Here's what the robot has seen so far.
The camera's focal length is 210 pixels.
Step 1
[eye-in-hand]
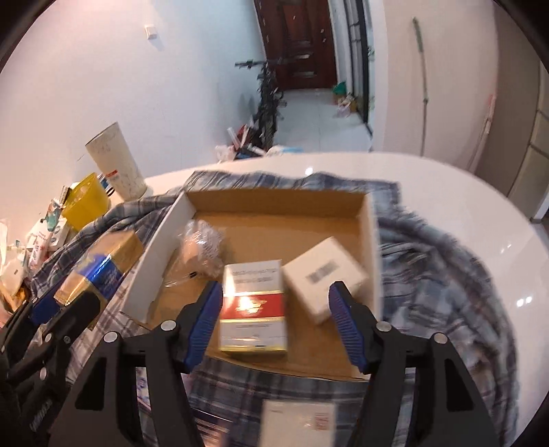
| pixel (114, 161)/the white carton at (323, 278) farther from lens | Pixel (114, 161) |
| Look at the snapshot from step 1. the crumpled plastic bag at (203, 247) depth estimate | 19.4 centimeters |
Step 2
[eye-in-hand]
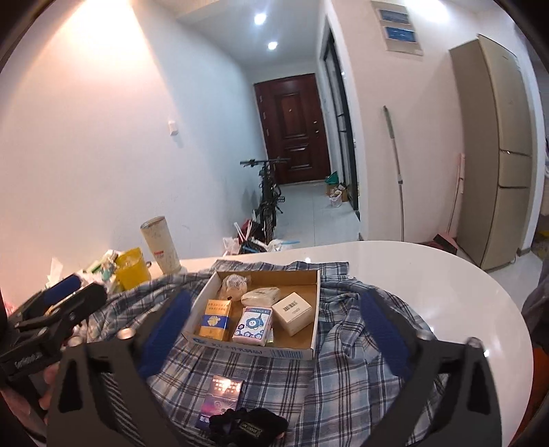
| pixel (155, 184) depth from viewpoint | 107.7 centimeters |
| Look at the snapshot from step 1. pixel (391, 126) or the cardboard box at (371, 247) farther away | Pixel (391, 126) |
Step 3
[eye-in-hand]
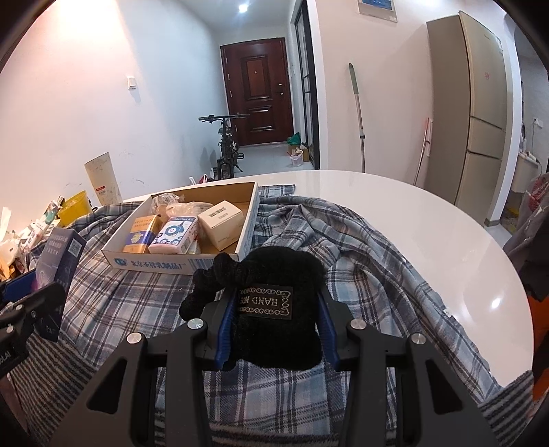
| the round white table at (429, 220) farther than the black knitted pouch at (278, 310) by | 22.0 centimeters |
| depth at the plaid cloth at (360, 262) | 23.1 centimeters |
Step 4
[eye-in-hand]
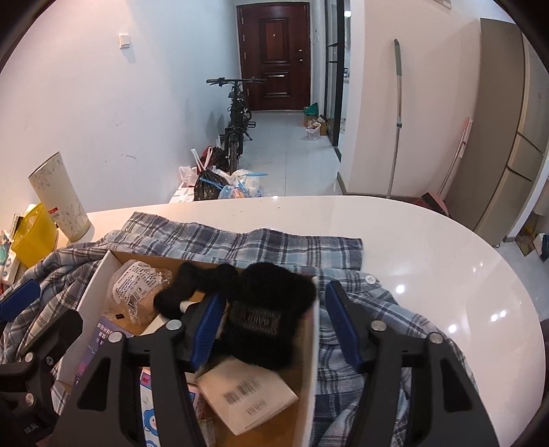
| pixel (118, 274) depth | 15.9 centimeters |
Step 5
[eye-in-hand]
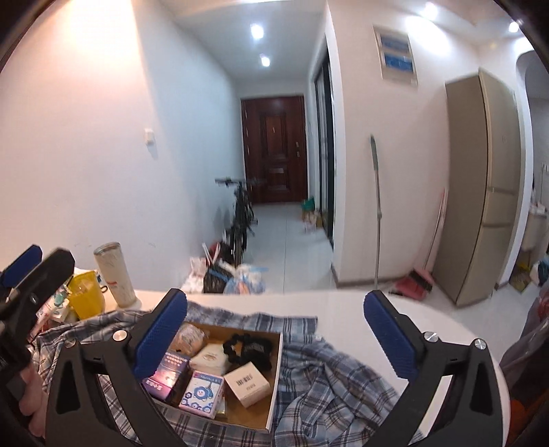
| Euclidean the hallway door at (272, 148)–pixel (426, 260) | 332.5 centimeters |
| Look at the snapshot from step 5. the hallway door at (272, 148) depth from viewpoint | 387.7 centimeters |
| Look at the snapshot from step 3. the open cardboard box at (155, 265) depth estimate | 25.4 centimeters |
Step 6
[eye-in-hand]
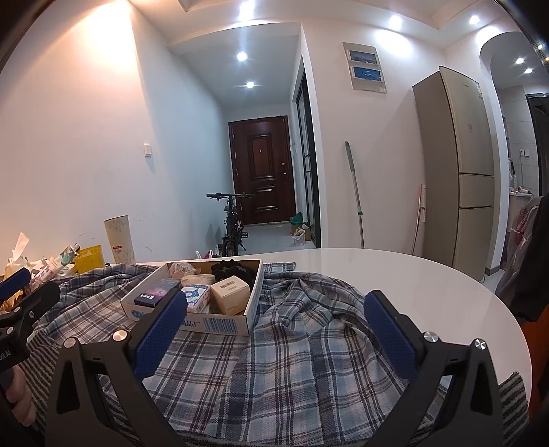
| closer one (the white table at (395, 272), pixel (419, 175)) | The white table at (395, 272) |
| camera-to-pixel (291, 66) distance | 216.5 centimeters |
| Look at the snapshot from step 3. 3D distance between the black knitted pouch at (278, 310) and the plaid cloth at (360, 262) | 17.2 centimeters |
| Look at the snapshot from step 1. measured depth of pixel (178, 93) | 101.7 centimeters |
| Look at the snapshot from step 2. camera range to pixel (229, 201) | 213.2 centimeters |
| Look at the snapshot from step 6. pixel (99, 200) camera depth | 80.5 centimeters |
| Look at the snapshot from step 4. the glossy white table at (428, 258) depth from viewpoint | 23.3 centimeters |
